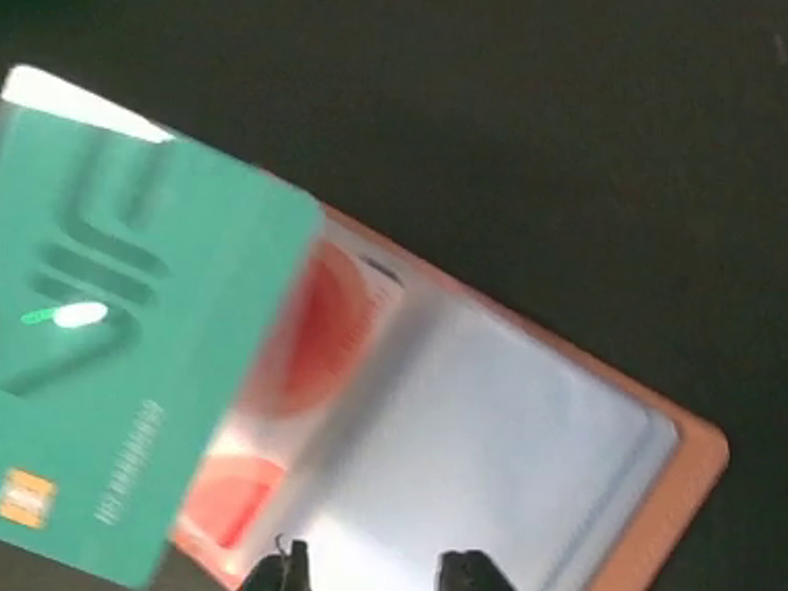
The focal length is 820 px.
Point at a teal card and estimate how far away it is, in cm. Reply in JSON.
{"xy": [125, 262], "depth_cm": 13.6}
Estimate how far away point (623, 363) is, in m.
0.205
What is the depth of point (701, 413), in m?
0.195
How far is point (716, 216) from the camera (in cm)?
20.8
